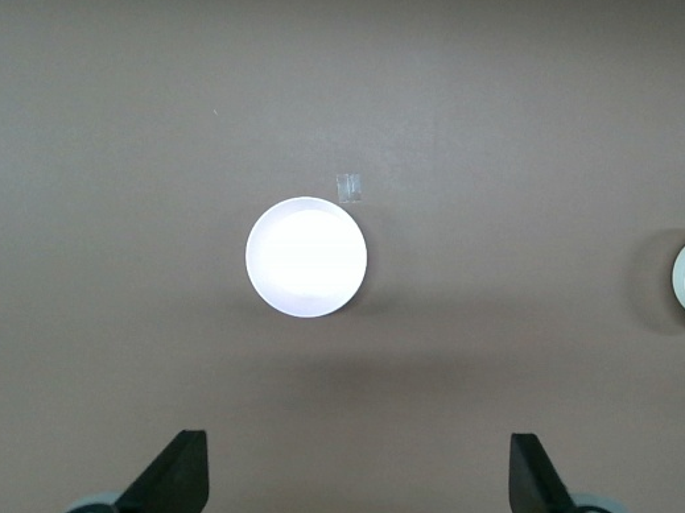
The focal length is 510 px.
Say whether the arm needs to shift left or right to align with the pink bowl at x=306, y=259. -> Left, as far as I can tell.
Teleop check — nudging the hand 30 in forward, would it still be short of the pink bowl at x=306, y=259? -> nope
